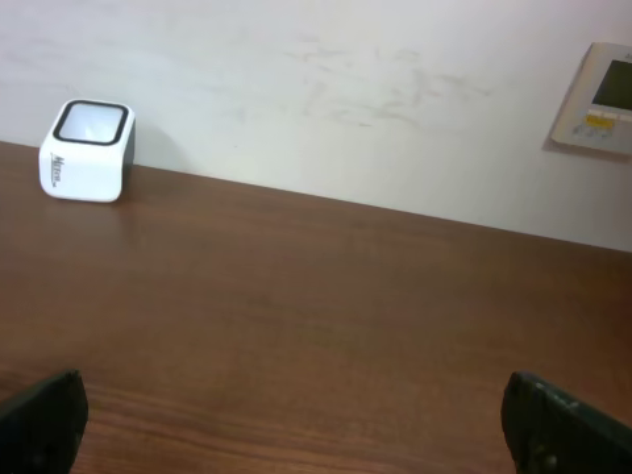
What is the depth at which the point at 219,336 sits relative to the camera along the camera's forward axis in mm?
344

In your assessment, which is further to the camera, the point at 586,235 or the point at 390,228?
the point at 586,235

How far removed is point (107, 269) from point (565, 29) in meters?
0.574

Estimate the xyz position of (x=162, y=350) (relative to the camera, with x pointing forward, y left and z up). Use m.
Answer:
(0.319, 0.117, -0.087)

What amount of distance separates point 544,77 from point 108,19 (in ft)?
1.798

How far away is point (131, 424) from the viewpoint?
26.1 centimetres

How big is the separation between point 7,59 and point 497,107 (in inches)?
25.50

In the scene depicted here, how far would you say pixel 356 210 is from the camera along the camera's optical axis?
24.14 inches

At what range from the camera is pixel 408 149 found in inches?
23.32

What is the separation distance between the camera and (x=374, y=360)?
35.7 cm

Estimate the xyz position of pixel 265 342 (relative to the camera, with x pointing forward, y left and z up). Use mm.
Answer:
(348, 42, -87)

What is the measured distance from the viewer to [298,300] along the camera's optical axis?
40.6 cm

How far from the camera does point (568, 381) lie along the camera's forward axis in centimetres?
38.1

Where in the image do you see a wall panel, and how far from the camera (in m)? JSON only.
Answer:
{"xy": [630, 98], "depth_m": 0.542}

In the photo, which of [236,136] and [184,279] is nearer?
[184,279]

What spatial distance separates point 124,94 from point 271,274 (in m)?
0.340

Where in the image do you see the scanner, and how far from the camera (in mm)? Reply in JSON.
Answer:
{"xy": [86, 150], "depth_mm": 467}

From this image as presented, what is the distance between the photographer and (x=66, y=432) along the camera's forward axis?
0.085 meters

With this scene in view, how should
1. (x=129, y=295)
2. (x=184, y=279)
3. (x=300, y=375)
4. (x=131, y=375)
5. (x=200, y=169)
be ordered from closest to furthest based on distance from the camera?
(x=131, y=375) < (x=300, y=375) < (x=129, y=295) < (x=184, y=279) < (x=200, y=169)
